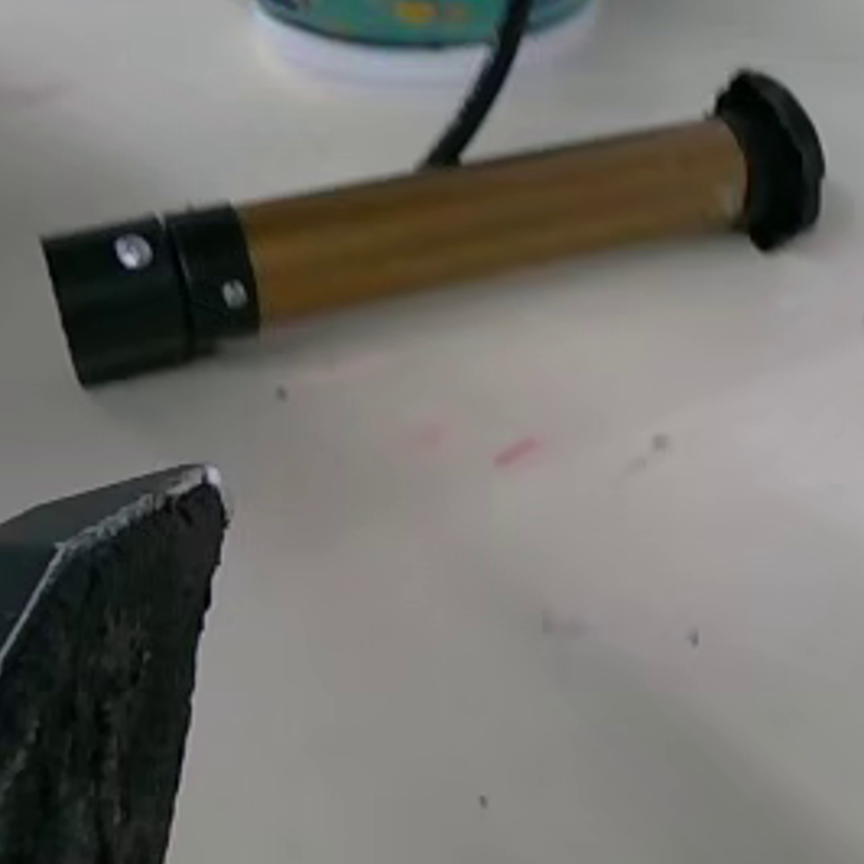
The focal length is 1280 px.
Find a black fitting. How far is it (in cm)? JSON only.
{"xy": [777, 138], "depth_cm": 31.6}
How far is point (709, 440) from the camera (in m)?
0.267
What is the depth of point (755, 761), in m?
0.208
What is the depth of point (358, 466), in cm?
26.2
